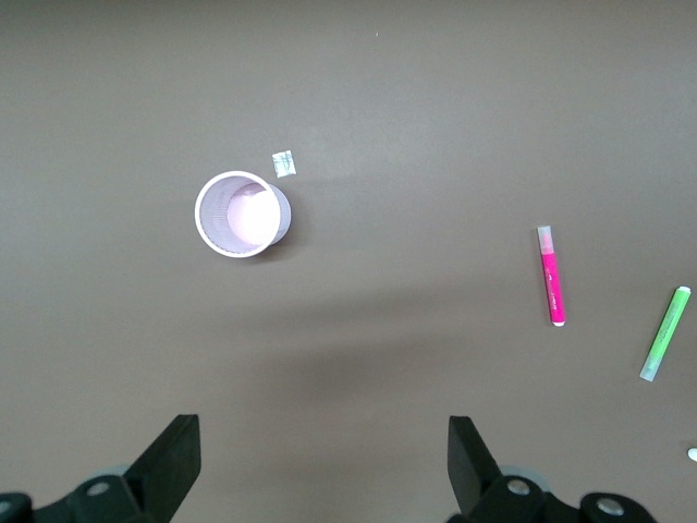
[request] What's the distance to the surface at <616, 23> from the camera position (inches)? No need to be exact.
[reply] 20 inches
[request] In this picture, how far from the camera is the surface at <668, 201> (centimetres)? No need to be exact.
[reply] 53 centimetres
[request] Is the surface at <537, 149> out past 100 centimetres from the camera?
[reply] nope
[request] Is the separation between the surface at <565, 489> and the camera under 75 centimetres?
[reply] yep
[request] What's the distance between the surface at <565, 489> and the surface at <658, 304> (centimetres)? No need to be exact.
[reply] 28 centimetres
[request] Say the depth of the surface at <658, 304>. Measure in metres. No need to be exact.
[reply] 0.55 metres
